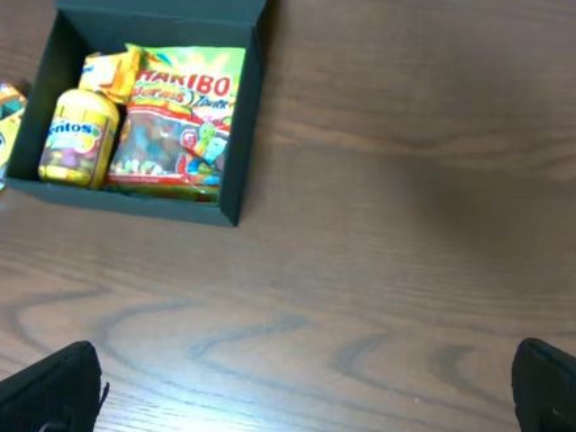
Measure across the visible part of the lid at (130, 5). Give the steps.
True span ≈ 20.0 cm
Endpoints: (56, 5), (263, 5)
Span in pixels = 263 - 56 = 207 px
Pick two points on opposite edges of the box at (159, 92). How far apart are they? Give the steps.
True span ≈ 21.1 cm
Endpoints: (37, 75), (257, 107)
Span in pixels = √((257 - 37)² + (107 - 75)²) = 222 px
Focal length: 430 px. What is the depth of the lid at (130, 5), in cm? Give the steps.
Distance from the camera = focal length · true span / span in pixels = 430 · 20.0 / 207 = 41.5 cm
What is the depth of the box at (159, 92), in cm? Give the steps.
Distance from the camera = focal length · true span / span in pixels = 430 · 21.1 / 222 = 40.9 cm
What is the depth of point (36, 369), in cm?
8.1
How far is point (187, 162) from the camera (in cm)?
42.4
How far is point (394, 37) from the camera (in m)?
0.483
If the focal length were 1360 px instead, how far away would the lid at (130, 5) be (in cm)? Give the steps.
Distance from the camera = focal length · true span / span in pixels = 1360 · 20.0 / 207 = 131.4 cm
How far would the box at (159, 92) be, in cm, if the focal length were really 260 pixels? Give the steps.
Distance from the camera = focal length · true span / span in pixels = 260 · 21.1 / 222 = 24.7 cm
